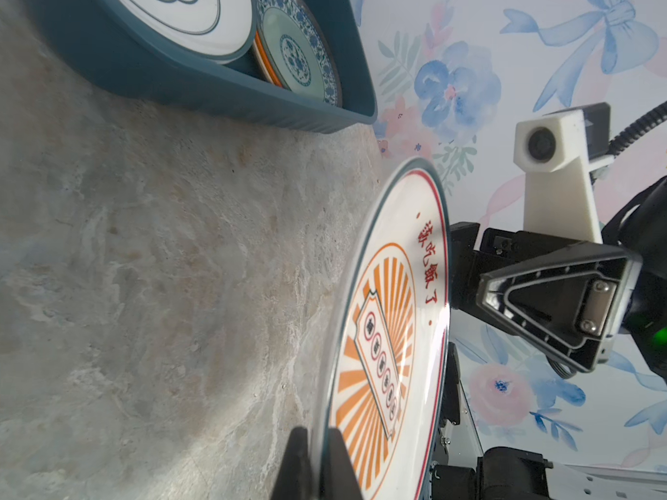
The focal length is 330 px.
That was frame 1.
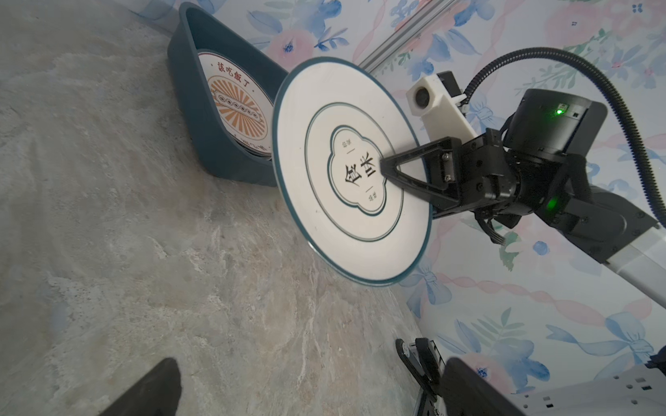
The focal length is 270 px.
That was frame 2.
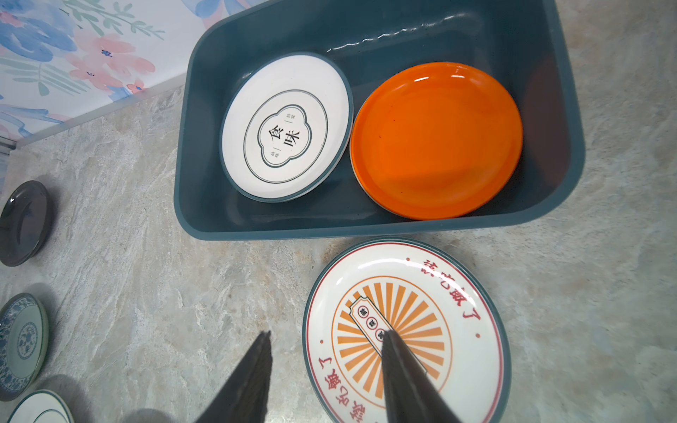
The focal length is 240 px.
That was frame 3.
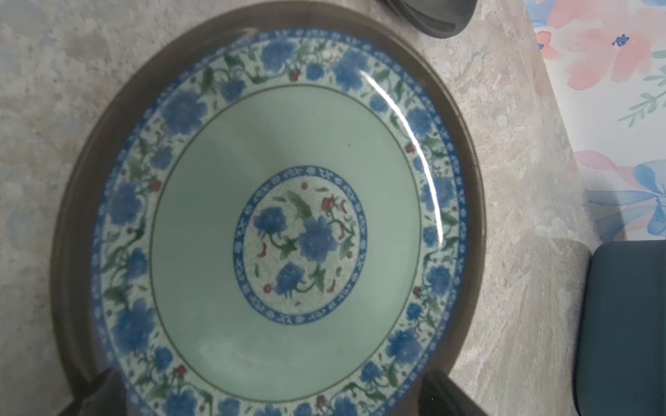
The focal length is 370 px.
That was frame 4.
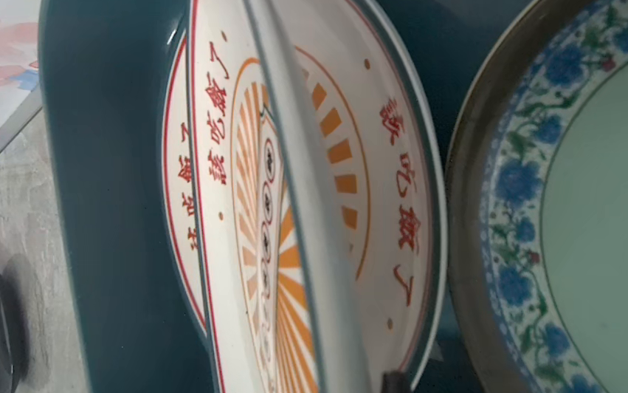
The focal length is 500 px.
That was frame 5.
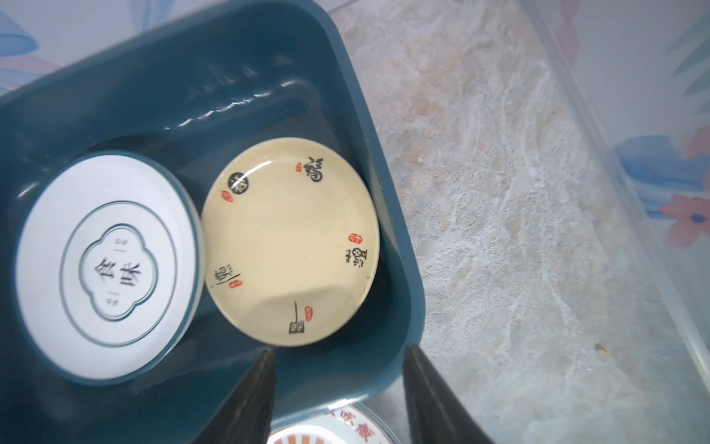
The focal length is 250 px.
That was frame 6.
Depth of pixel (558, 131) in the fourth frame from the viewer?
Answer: Pixel (558, 131) in the fourth frame sits about 45.6 cm away.
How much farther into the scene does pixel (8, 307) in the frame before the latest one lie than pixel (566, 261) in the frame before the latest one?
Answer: That's about 44.0 cm.
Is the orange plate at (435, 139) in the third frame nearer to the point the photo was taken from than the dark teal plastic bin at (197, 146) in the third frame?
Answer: yes
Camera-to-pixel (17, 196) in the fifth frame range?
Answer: Maybe 55.1 cm.
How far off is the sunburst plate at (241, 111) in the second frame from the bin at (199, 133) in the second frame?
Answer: Close to 12.0 cm.
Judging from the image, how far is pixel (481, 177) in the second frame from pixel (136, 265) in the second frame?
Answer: approx 32.1 cm
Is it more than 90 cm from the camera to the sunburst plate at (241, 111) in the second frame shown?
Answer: no
